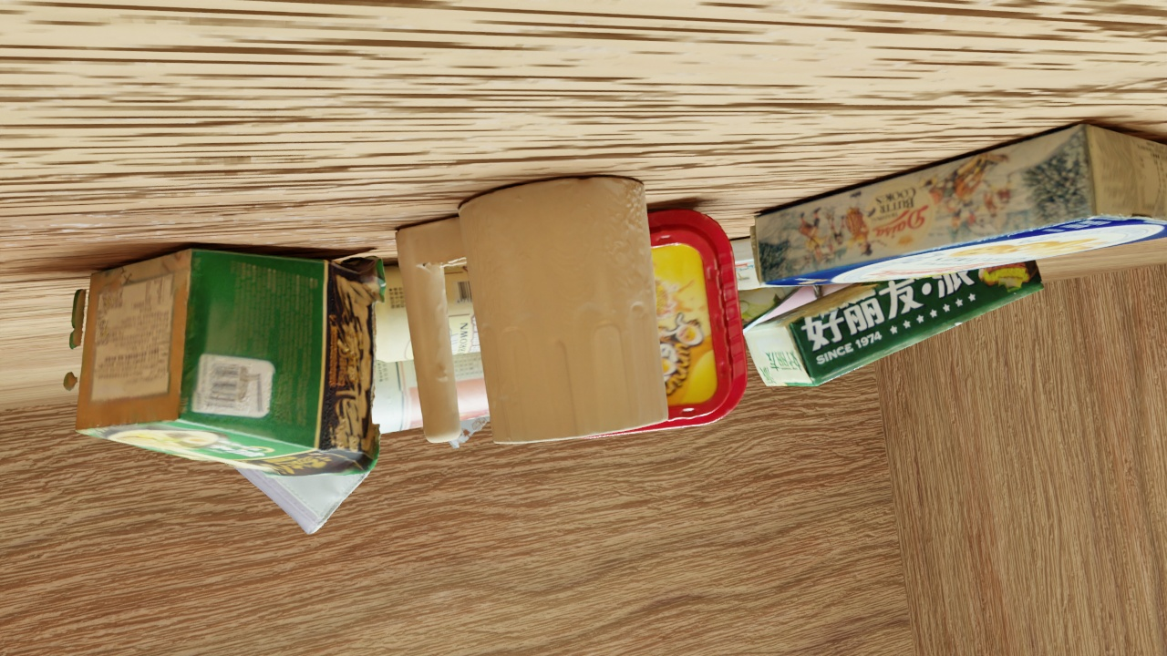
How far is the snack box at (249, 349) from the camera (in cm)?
41.9
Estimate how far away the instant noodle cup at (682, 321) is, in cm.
48.2
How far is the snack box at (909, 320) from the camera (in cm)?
76.5
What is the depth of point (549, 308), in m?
0.34
